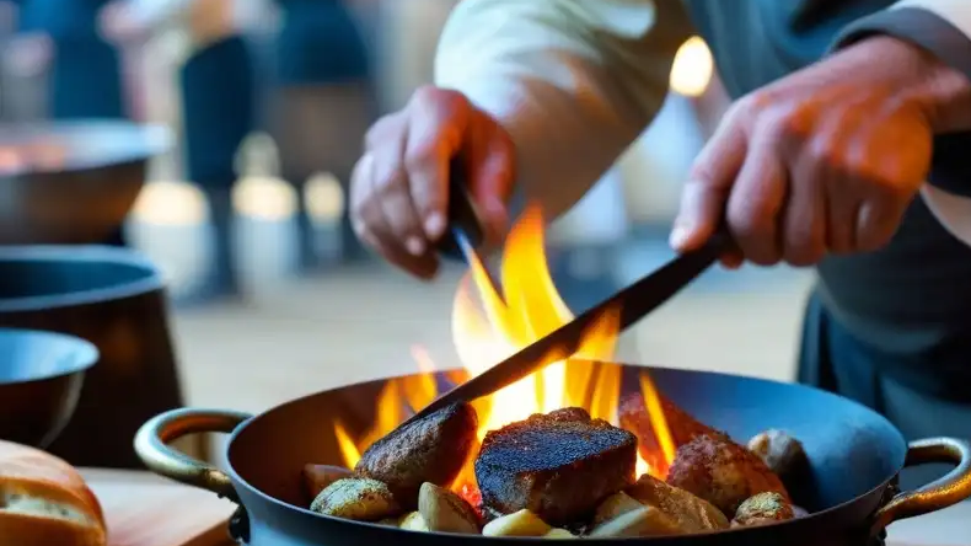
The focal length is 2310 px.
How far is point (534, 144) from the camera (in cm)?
183.0
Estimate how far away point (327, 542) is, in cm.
118.8
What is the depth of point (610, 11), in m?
1.91
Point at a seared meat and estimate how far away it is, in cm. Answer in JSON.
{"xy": [554, 466], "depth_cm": 121.2}
